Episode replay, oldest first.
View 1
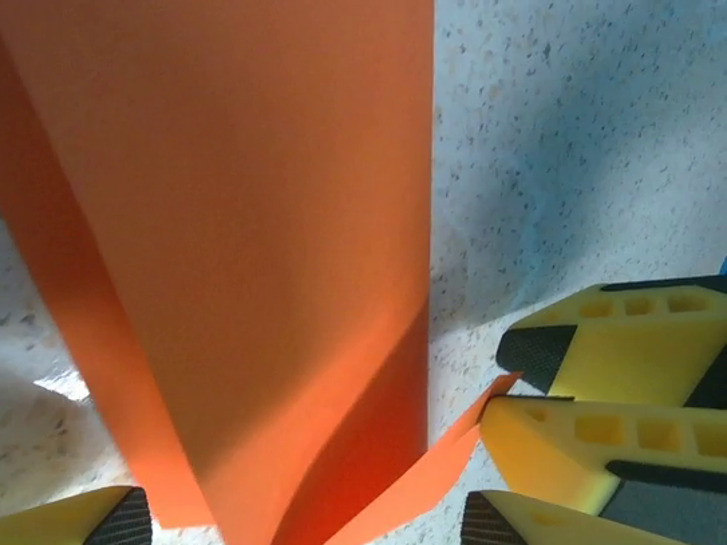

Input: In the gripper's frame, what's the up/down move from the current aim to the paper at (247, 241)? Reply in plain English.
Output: Just 4.0 centimeters up.
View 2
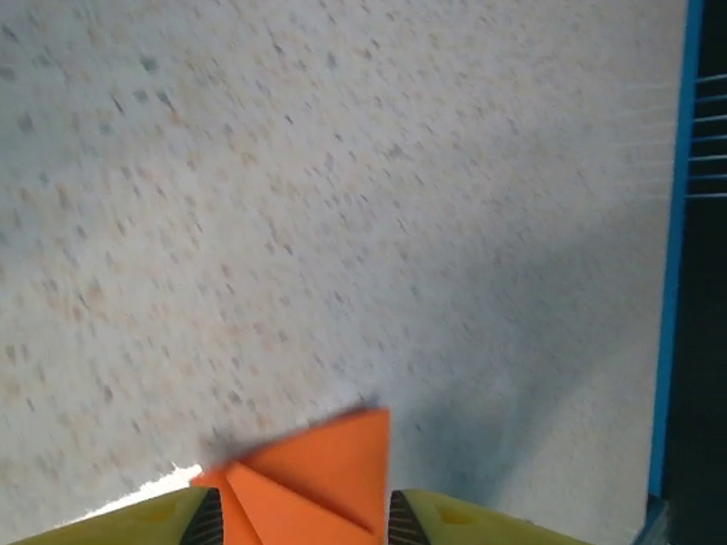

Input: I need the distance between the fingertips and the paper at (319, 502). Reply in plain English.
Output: About 12.7 centimeters straight-line.
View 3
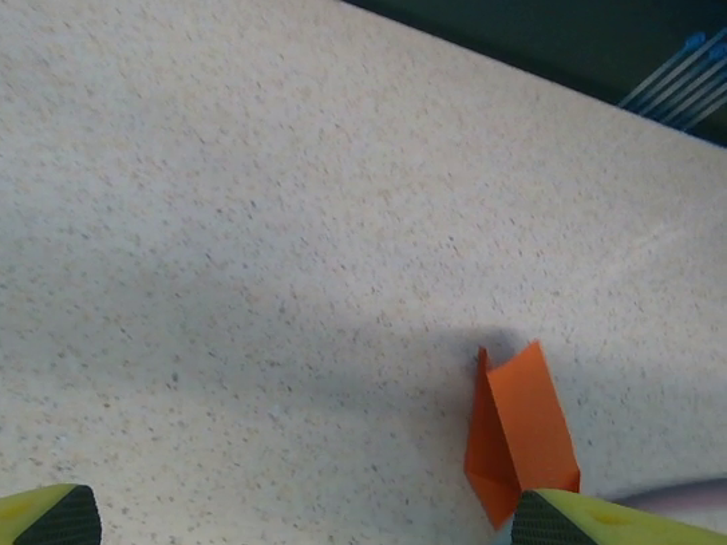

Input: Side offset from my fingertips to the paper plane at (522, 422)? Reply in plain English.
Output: Should be 14.6 centimeters right.
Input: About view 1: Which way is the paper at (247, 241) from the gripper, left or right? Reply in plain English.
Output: Left, as far as I can tell.
